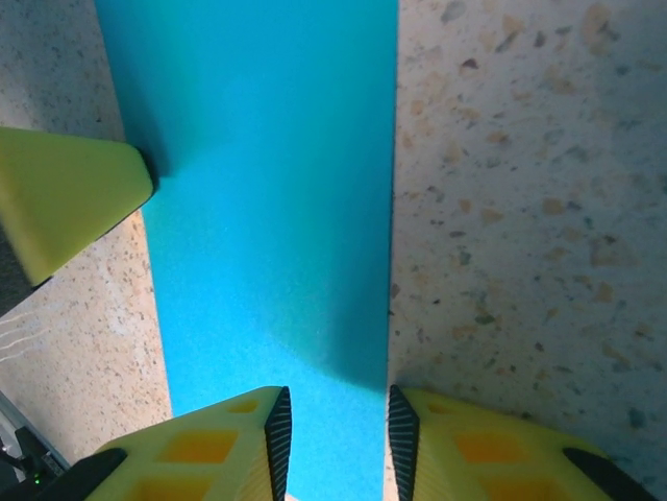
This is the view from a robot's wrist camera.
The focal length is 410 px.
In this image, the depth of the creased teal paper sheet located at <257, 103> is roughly 9.1 cm.
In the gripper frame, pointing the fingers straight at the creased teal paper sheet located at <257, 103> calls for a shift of 1.9 cm to the left and 6.2 cm up.
